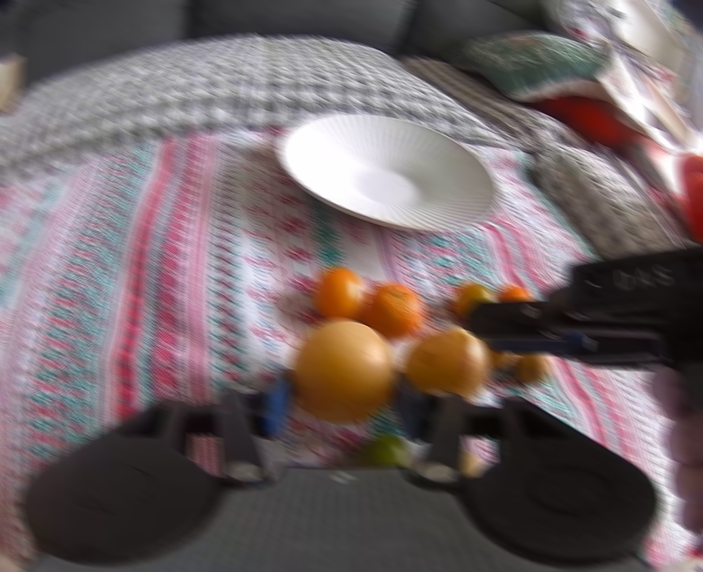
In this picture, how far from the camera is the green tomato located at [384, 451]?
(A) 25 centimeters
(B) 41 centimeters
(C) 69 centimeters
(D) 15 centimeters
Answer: D
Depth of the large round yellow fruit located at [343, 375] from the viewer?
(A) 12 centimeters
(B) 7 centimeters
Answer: A
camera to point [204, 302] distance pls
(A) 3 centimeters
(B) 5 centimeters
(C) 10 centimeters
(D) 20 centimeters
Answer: D
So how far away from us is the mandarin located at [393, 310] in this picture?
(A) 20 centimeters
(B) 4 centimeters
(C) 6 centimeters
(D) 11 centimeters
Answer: A
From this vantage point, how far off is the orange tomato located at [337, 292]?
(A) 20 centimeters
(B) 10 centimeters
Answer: A
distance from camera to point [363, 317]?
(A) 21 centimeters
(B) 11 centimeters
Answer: A
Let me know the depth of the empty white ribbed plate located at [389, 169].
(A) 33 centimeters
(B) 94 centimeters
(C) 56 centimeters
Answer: A
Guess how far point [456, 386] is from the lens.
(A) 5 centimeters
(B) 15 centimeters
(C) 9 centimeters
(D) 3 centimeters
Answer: B
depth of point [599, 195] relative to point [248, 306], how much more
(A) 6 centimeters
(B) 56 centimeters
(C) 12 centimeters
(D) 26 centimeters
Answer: C
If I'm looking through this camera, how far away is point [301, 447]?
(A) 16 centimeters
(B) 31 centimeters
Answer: A
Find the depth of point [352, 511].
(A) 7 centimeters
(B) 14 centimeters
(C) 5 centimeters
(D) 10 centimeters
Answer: C
